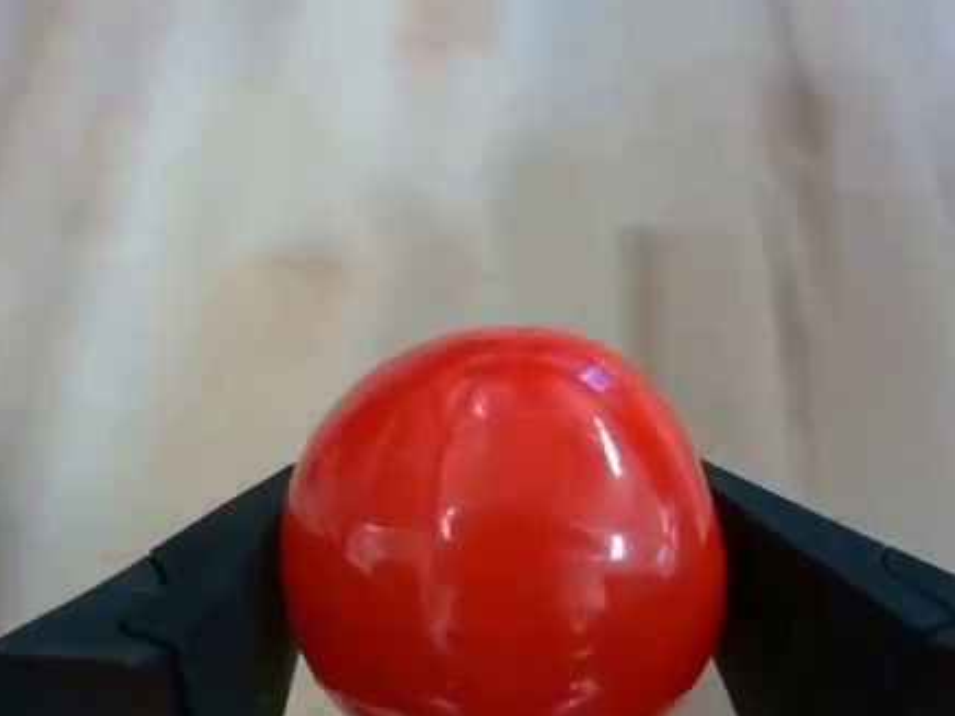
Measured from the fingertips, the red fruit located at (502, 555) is 3.7cm away.
